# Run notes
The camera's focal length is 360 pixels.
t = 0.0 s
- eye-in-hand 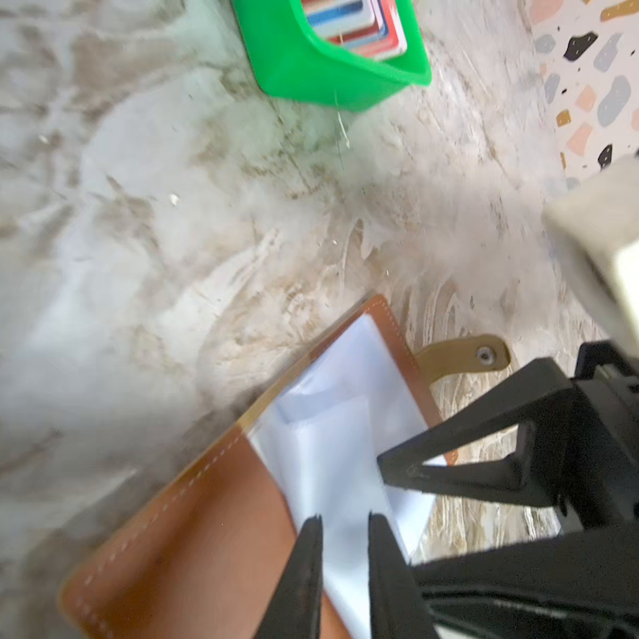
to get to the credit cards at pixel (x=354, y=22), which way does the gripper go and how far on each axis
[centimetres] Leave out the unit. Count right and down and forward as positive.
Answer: 0.4, -13.2, 14.4
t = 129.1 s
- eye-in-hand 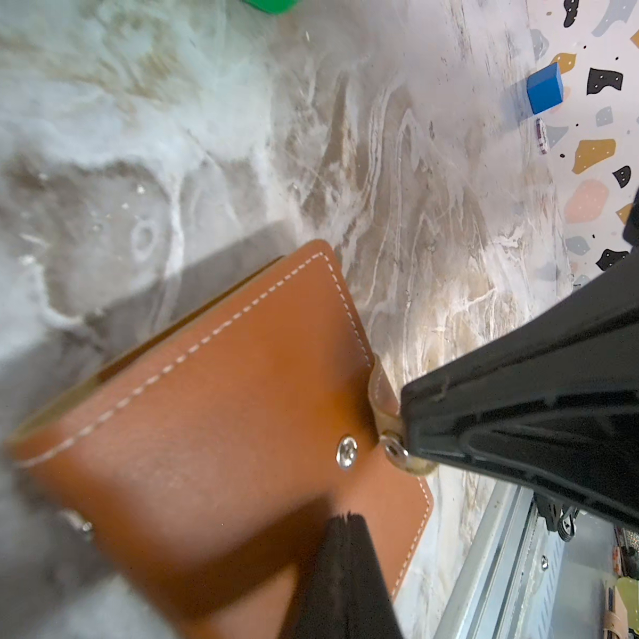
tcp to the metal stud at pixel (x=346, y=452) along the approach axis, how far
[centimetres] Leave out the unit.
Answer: 1.3
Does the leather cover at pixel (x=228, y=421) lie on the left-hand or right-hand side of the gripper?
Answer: left
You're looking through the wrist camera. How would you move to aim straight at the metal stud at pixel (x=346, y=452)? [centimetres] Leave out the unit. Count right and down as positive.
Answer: 0.0, -1.5
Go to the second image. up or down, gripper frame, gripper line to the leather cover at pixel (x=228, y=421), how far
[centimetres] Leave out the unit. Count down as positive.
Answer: -3.9
